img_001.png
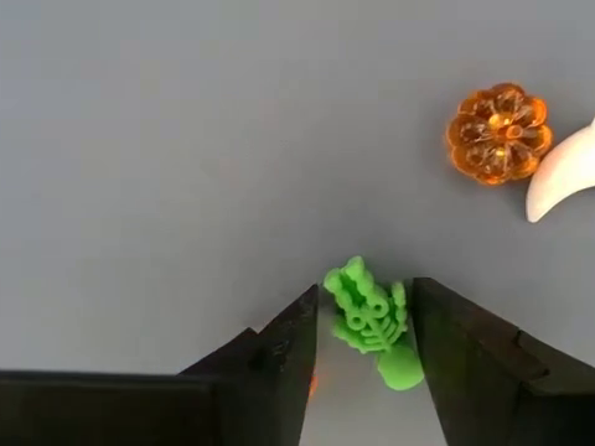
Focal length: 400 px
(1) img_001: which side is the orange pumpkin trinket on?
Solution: right
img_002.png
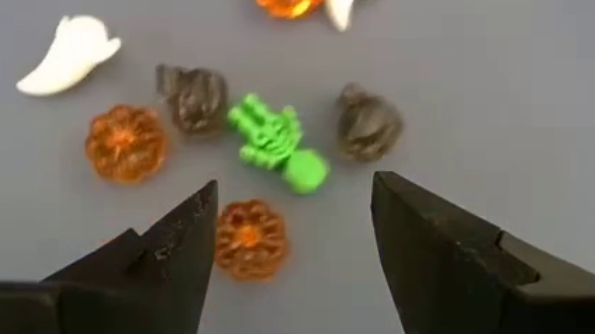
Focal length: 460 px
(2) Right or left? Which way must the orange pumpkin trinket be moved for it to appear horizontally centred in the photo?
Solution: right
